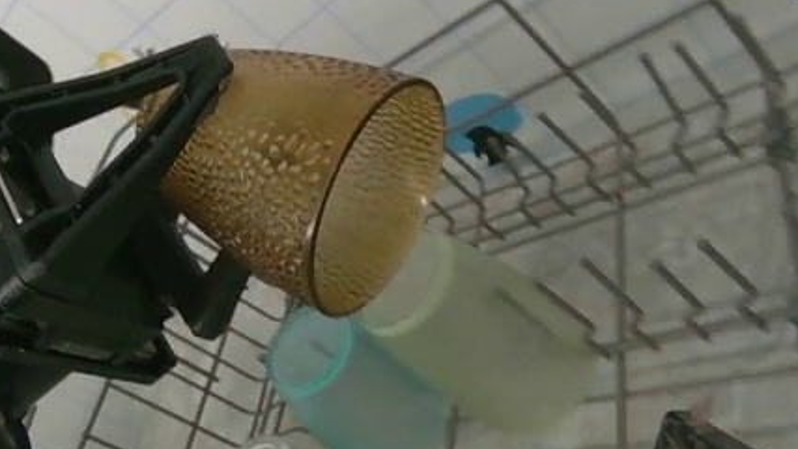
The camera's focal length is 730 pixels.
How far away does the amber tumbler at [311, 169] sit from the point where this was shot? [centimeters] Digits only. 18
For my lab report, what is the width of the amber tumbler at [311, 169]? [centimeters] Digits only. 7
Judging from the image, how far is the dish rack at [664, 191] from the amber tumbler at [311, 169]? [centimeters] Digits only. 35
